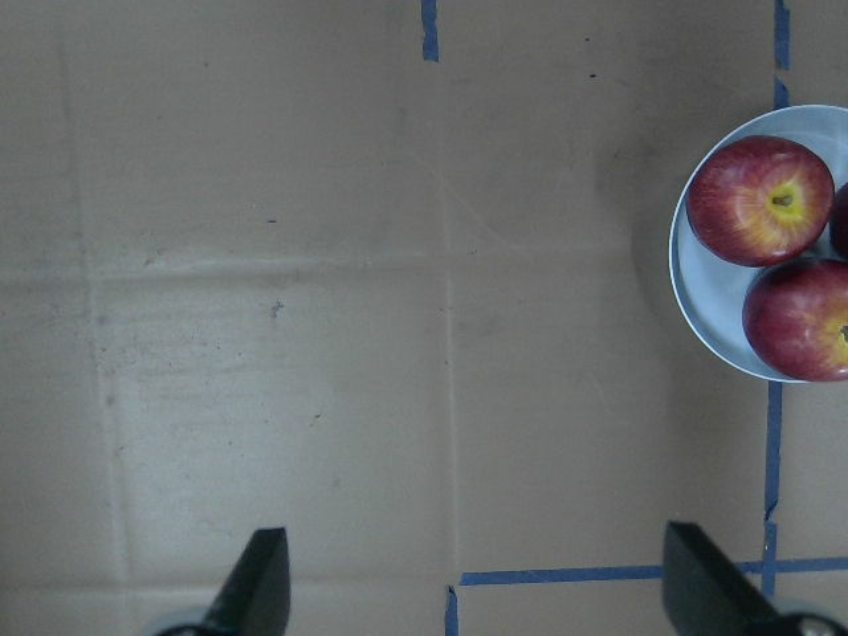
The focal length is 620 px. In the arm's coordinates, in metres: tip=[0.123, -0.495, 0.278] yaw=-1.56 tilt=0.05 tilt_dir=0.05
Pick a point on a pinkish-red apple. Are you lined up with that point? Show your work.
Pinkish-red apple: at (761, 192)
Where the gripper would land: (448, 379)
Offset right in the picture ≈ 0.179 m
Offset up in the picture ≈ 0.116 m
Picture right, in the arm's axes = (cos(yaw), sin(yaw)) = (cos(-1.56), sin(-1.56)) = (0.011, -1.000)
Picture up, in the arm's axes = (-sin(yaw), cos(yaw)) = (1.000, 0.011)
Move = offset right · picture right + offset up · picture up = 0.179 · (0.011, -1.000) + 0.116 · (1.000, 0.011) = (0.118, -0.178) m
New position = tip + move = (0.123, -0.495) + (0.118, -0.178) = (0.241, -0.673) m
Distance to move = √(0.118² + (-0.178)²) = 0.214 m
Lined up (within 0.02 m)? 0.214 ≥ 0.02, so no
